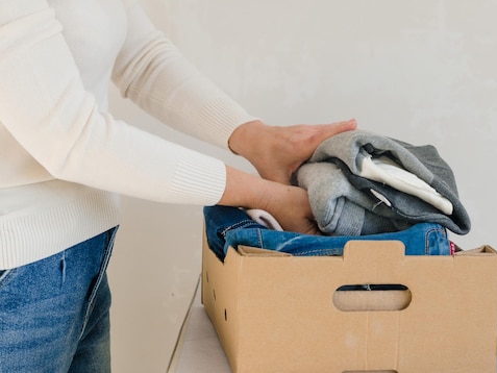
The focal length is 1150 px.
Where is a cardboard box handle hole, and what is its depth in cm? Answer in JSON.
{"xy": [372, 298], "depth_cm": 129.9}
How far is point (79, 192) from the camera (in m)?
1.395
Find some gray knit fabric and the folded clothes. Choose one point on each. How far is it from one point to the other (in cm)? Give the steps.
Gray knit fabric: pixel (355, 191), depth ≈ 136.6 cm
Folded clothes: pixel (308, 245), depth ≈ 129.9 cm
Offset across the image ≈ 8.1 cm
Depth offset = 136.6 - 129.9 = 6.7 cm
Distance = √(offset across the image² + depth offset²) = √(8.1² + 6.7²) = 10.5 cm
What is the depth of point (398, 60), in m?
1.820
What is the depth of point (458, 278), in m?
1.291
